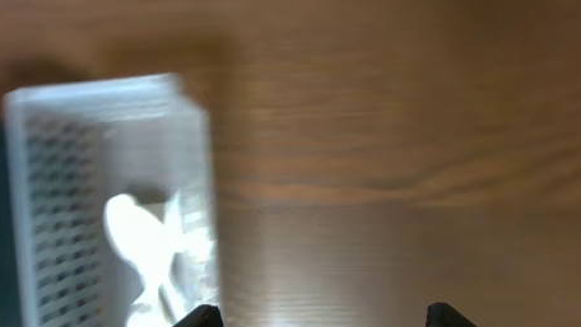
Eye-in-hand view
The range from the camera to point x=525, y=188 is 34 centimeters.
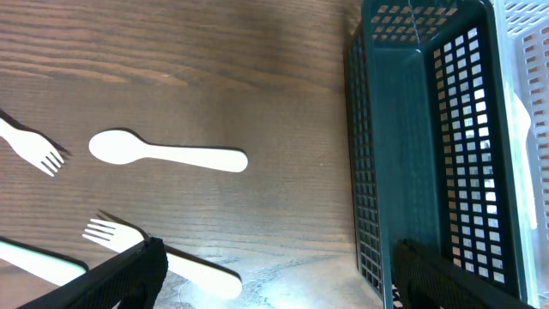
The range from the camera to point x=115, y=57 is 29 centimeters.
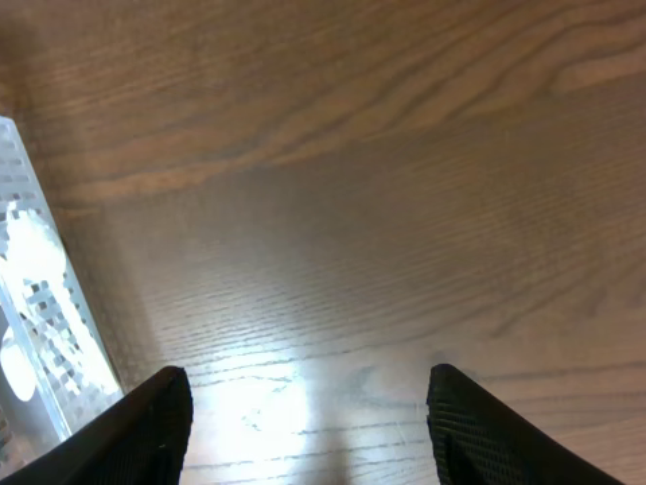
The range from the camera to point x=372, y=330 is 36 centimeters.
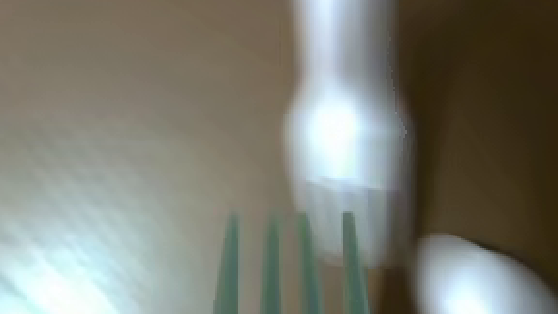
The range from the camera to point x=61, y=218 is 22 centimeters.
